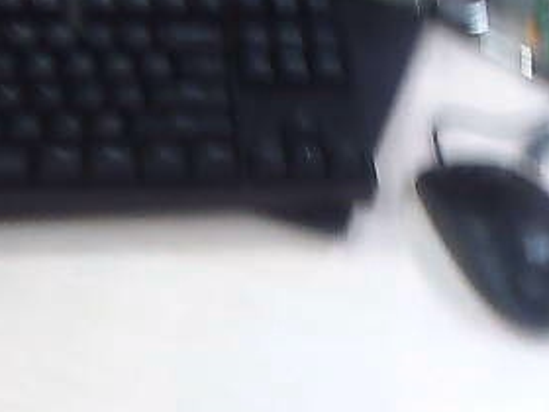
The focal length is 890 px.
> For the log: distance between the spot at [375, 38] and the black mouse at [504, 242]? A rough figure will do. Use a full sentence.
The spot at [375, 38] and the black mouse at [504, 242] are 7 inches apart.
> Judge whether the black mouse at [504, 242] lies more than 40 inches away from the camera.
Nope.
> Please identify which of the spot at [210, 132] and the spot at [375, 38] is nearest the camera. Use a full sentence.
Depth-wise, of the spot at [210, 132] and the spot at [375, 38], the nearer is the spot at [210, 132].
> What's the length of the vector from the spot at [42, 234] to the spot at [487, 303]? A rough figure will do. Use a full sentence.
distance from the spot at [42, 234] to the spot at [487, 303] is roughly 9 inches
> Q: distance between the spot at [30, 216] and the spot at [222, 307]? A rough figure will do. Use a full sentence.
Between the spot at [30, 216] and the spot at [222, 307], the distance is 4 inches.
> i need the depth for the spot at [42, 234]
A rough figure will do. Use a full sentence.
The spot at [42, 234] has a depth from the camera of 17 inches.
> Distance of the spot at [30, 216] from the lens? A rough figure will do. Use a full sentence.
From the look of it, the spot at [30, 216] is 17 inches from the camera.
